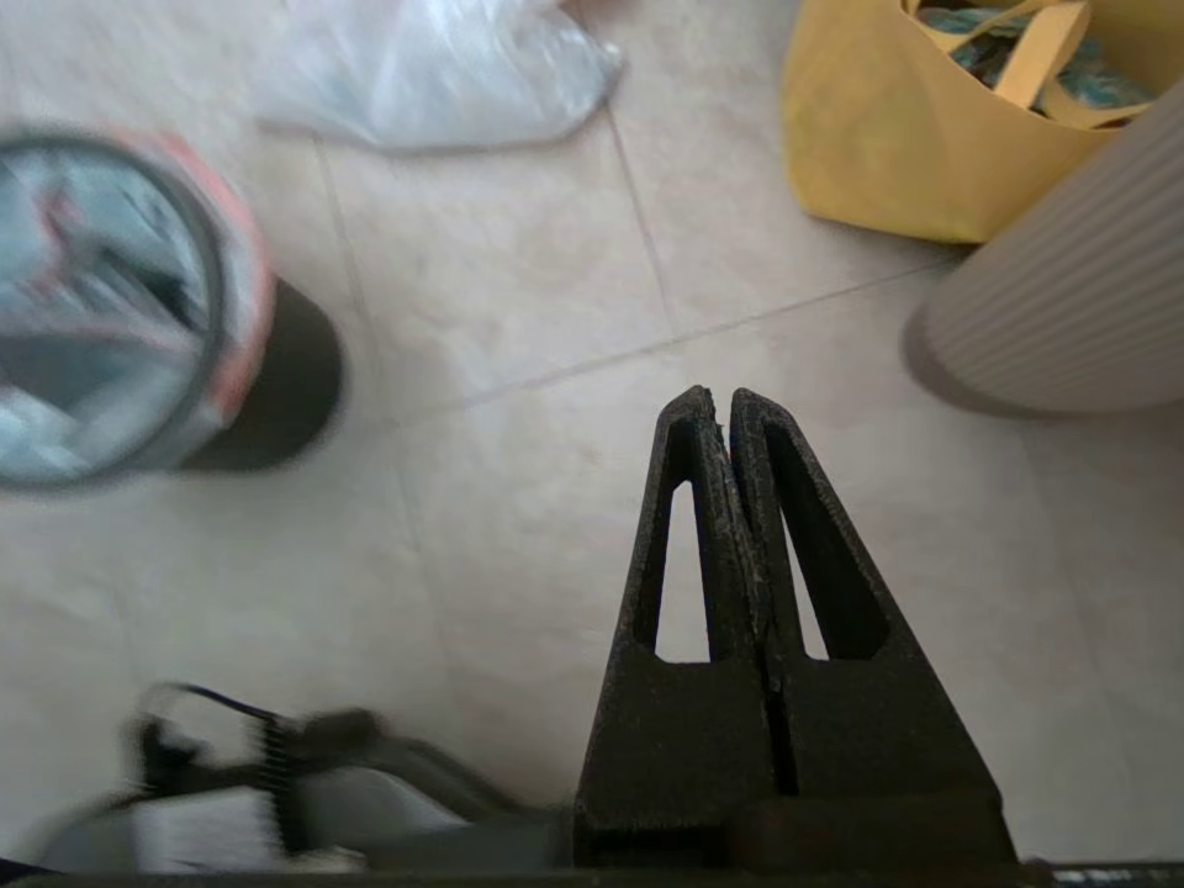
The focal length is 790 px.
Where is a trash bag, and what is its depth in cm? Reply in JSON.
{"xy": [406, 75], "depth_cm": 74.4}
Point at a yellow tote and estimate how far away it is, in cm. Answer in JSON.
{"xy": [926, 156], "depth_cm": 63.9}
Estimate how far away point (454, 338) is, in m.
0.807
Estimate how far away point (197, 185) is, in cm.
56.8
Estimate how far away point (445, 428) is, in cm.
80.1
